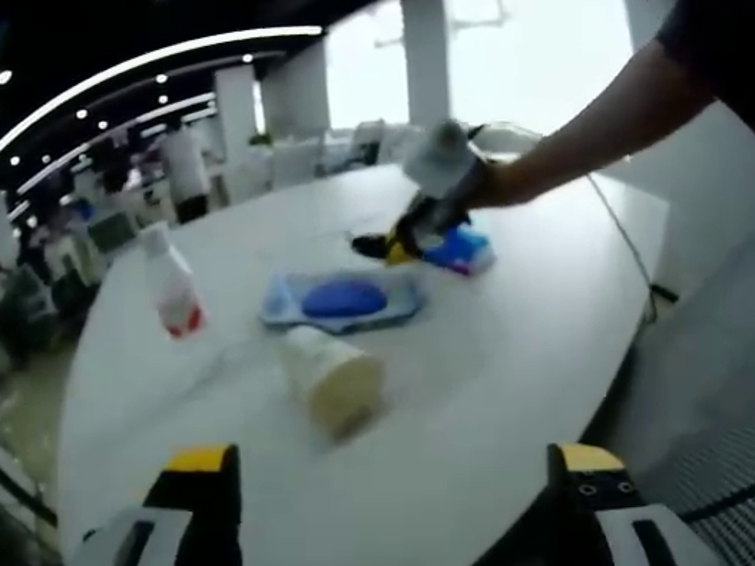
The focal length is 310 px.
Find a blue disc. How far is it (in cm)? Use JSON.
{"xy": [345, 298], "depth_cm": 38.3}
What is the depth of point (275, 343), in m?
0.344
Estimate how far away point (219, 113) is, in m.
3.633
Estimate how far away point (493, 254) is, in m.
0.498
